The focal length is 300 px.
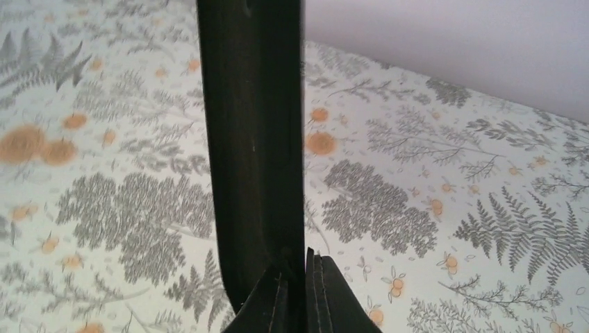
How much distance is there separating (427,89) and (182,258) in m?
0.348

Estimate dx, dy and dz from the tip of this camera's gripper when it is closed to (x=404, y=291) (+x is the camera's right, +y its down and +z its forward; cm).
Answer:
(10.1, 8.1, 18.5)

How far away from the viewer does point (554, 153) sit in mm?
356

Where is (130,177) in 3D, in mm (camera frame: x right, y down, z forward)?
(-171, 8, 307)

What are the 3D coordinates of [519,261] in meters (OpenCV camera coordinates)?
(0.228, 0.094, 0.300)

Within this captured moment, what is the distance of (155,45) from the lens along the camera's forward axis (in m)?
0.380

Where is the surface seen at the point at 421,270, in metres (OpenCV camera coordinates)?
(0.122, 0.099, 0.290)

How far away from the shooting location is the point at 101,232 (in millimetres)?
282

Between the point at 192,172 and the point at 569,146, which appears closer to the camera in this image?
the point at 192,172

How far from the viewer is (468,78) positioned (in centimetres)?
38.1

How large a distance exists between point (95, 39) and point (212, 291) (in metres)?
0.346

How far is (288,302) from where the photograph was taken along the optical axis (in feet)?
0.243

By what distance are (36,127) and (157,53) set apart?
0.514 ft

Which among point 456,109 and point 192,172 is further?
point 456,109

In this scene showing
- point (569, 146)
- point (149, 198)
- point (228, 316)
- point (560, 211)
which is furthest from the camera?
point (569, 146)

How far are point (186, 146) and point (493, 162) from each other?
0.351 metres

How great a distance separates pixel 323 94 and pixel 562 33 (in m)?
0.248

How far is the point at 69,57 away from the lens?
1.189ft

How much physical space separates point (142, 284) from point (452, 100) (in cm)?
40.5

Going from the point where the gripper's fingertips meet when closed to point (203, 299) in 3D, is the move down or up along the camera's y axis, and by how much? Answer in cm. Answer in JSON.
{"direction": "down", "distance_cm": 8.3}

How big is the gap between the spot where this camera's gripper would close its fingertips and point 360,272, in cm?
20.9

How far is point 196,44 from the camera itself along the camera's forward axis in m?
0.385

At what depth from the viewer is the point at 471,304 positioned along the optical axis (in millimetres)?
280

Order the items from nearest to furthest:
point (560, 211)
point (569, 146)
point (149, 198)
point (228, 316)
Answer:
point (228, 316), point (149, 198), point (560, 211), point (569, 146)

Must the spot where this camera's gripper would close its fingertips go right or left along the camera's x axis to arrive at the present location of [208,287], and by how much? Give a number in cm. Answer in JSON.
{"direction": "left", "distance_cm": 8.1}

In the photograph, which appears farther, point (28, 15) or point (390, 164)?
point (28, 15)

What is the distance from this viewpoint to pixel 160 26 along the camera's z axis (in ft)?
1.291
